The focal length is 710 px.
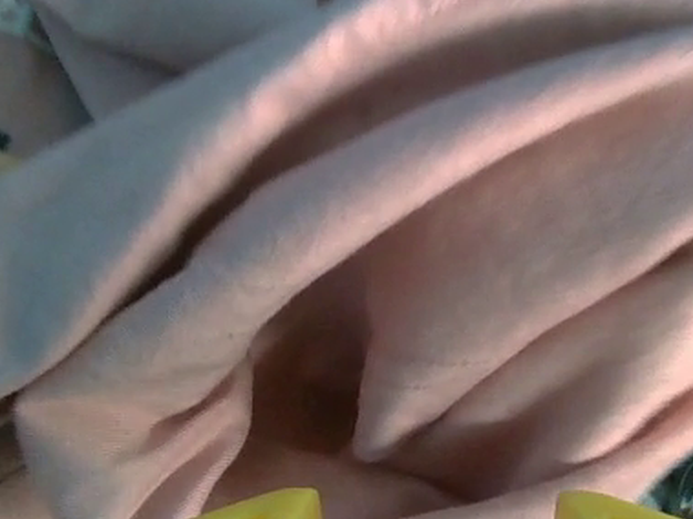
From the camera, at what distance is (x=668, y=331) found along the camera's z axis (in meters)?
0.112

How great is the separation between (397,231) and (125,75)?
0.531 feet

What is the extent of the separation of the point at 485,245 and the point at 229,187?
4.7cm

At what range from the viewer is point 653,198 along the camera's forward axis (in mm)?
104

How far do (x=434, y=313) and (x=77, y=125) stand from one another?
0.589ft

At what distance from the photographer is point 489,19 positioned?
0.117 meters

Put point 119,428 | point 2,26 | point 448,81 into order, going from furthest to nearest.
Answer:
point 2,26 → point 119,428 → point 448,81

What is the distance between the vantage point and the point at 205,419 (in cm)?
15.6

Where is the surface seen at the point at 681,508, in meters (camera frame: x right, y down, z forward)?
(0.179, 0.134, 0.362)

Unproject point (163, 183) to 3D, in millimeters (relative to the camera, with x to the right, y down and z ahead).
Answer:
(-31, -13, 126)

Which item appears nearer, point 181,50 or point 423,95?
point 423,95

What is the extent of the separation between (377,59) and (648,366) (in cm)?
7.0

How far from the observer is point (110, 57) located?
0.844 ft

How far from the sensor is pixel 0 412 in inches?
6.02

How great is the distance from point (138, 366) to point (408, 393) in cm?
5.2

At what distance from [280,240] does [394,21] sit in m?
0.041

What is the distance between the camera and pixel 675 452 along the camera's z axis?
130 millimetres

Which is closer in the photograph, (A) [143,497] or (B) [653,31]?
(B) [653,31]

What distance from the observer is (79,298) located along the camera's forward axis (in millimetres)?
132

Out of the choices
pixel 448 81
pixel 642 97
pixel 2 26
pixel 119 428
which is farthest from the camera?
pixel 2 26

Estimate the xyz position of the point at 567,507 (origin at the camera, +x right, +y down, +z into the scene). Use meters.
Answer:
(0.026, 0.030, 0.083)

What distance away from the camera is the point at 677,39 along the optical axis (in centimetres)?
9.9

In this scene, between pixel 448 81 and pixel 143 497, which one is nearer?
pixel 448 81
